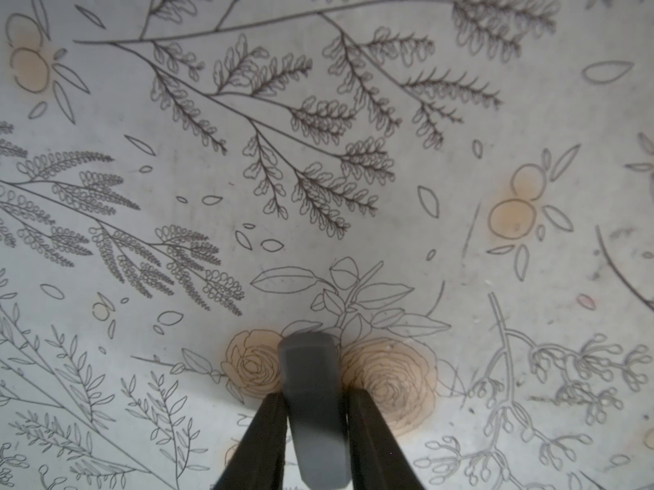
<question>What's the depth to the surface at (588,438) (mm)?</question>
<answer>about 99 millimetres</answer>
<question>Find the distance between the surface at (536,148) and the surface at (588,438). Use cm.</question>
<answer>about 10 centimetres</answer>
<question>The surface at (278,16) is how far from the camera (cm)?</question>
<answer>about 7 centimetres</answer>
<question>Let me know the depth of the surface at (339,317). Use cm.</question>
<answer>about 9 centimetres</answer>
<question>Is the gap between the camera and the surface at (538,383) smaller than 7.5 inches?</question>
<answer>yes</answer>
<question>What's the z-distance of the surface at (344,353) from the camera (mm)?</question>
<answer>about 90 millimetres</answer>
